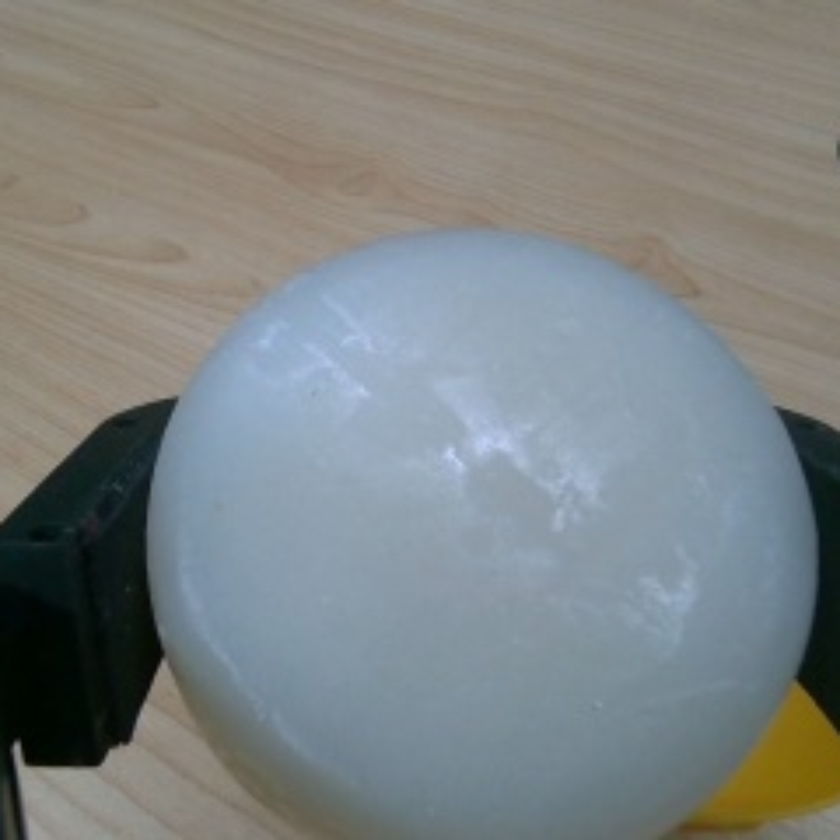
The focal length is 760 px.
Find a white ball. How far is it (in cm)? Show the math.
Pixel: (481, 519)
Edge pixels: (148, 535), (813, 535)
Size in pixels = 813 - 148 = 665 px
Physical size ~ 6.5 cm
Distance from the camera = focal length * physical size / size in pixels = 760 * 6.5 / 665 = 7.4 cm
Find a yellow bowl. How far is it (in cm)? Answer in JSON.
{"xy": [803, 771], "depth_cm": 12.4}
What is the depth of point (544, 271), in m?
0.08
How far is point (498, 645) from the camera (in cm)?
6.5
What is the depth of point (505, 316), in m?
0.08
